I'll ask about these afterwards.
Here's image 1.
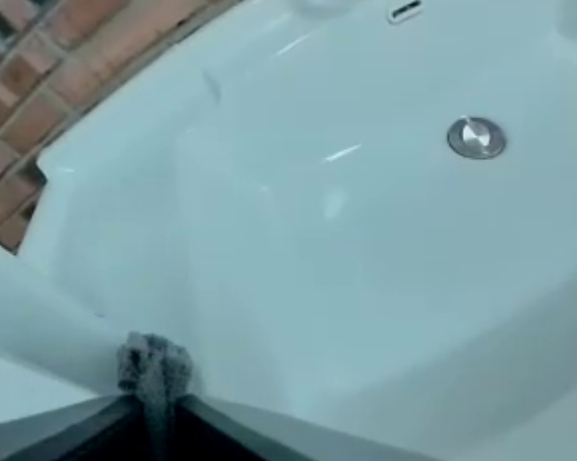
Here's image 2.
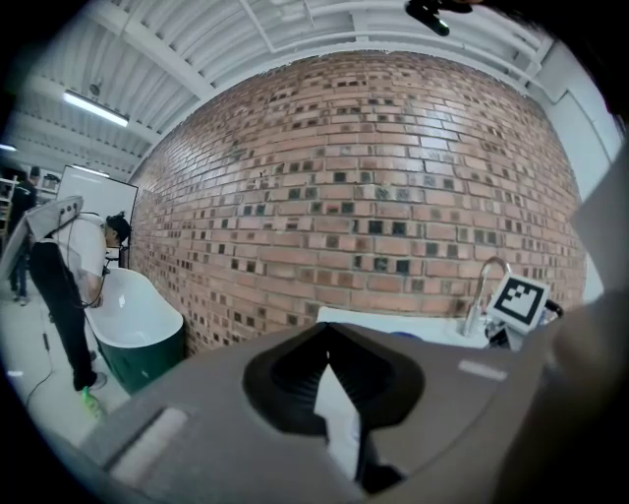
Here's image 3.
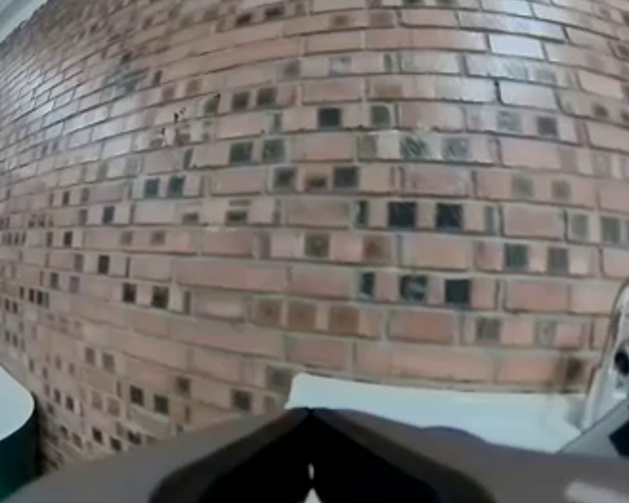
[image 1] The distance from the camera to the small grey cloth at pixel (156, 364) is 0.093 meters.
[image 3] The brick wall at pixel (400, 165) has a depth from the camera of 0.471 meters.
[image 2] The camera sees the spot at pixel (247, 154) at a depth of 0.618 meters.
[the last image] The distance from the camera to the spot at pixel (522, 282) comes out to 0.414 meters.
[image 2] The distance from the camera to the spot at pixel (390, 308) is 0.436 meters.
